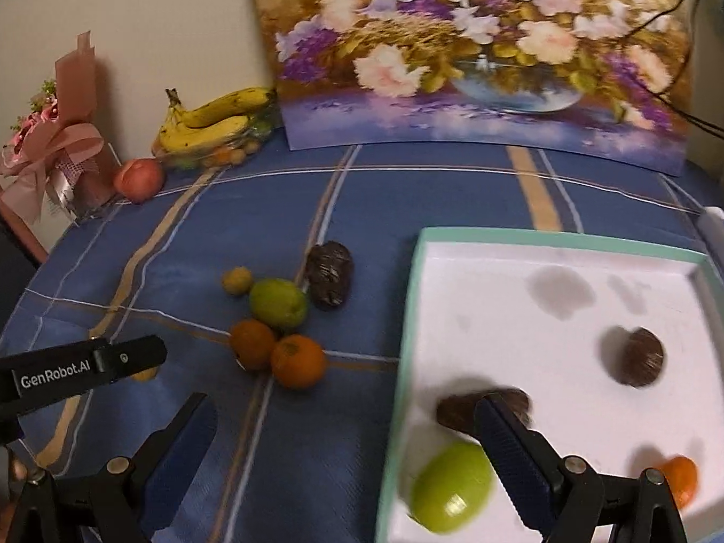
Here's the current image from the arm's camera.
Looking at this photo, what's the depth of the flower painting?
26.5 centimeters or so.

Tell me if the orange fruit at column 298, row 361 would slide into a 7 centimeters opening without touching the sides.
Yes.

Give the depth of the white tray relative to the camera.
Estimated at 20.6 centimeters.

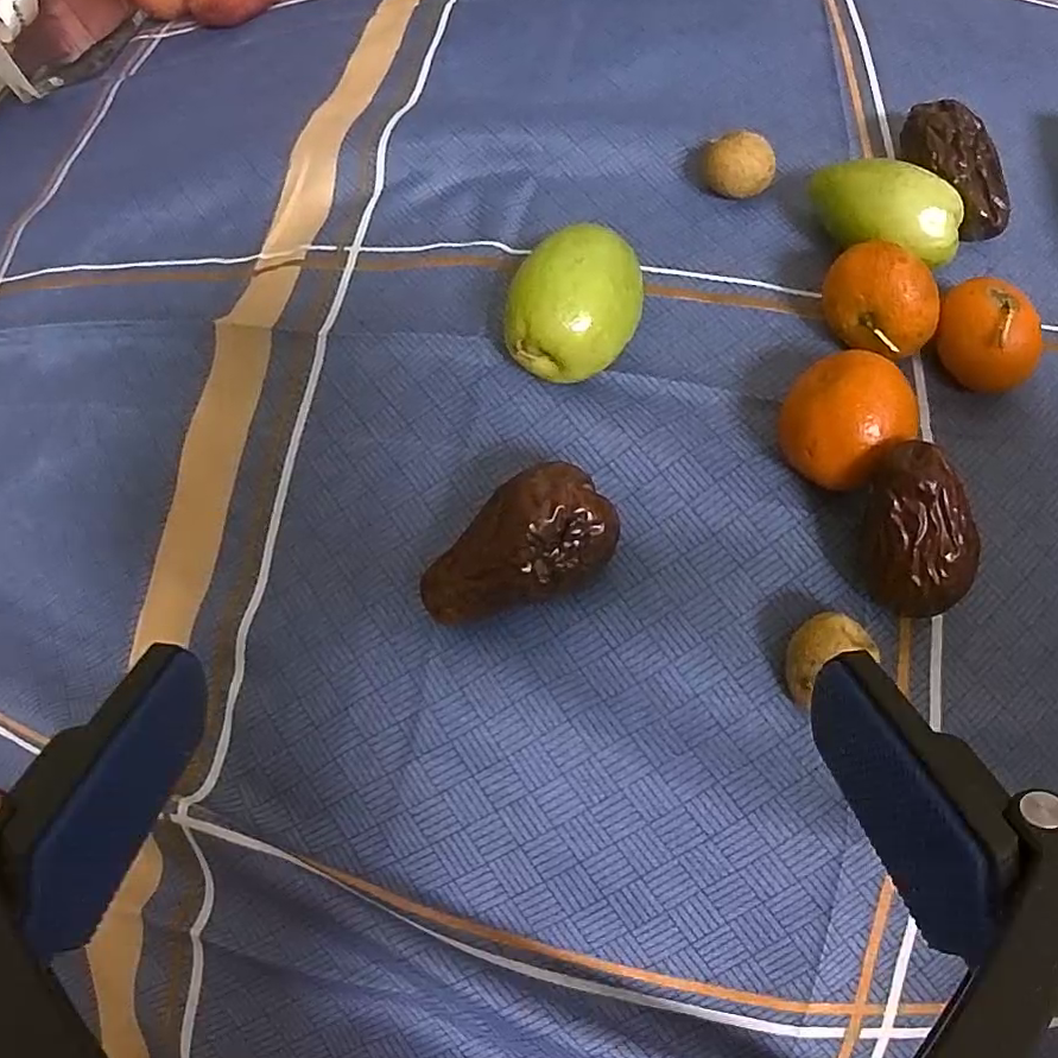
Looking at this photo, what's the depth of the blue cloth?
16.1 centimeters or so.

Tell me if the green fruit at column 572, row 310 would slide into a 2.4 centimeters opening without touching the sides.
No.

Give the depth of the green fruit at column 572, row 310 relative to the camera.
Estimated at 19.9 centimeters.

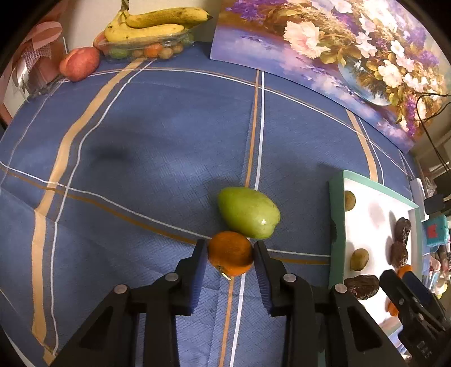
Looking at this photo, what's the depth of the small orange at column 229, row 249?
11.5 centimeters or so.

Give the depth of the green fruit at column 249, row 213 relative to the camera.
Estimated at 12.4 centimeters.

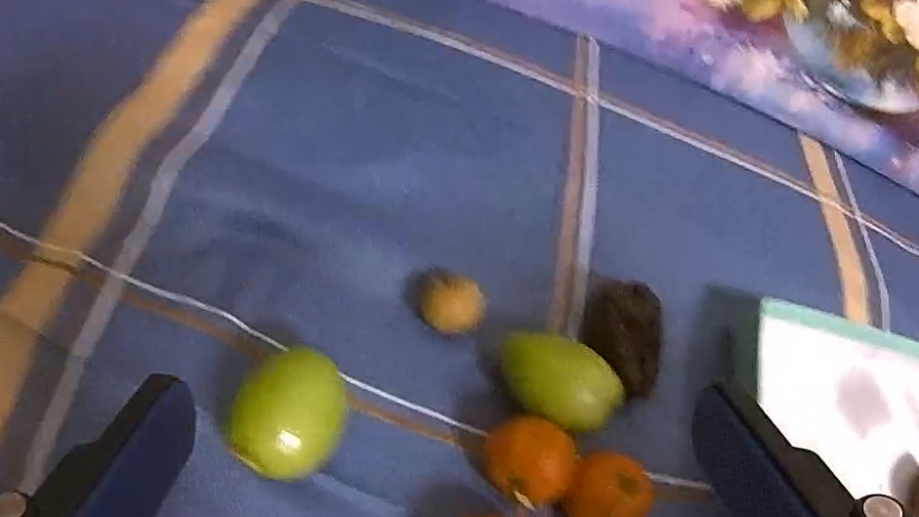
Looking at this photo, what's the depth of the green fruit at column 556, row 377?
22.2 centimeters or so.

